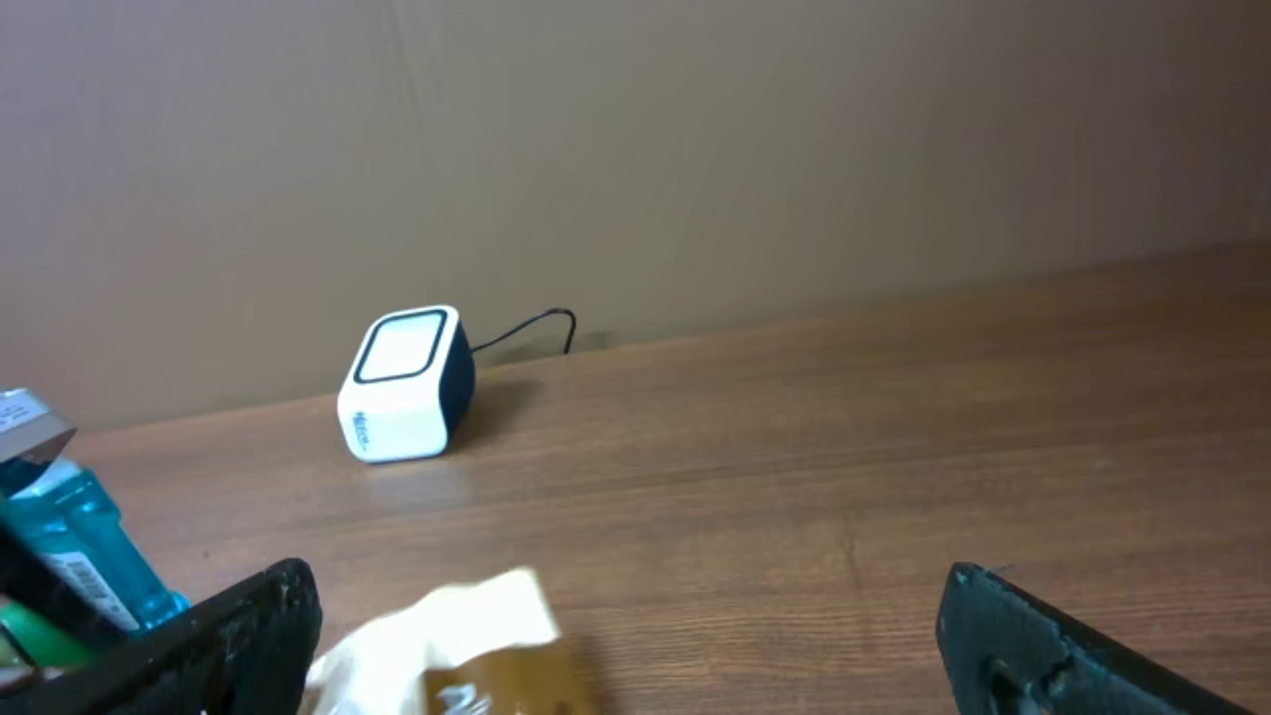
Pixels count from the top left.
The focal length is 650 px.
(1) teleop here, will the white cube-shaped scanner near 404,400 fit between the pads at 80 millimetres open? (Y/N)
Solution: N
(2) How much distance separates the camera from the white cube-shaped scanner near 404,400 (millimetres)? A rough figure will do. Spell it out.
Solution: five hundred two millimetres
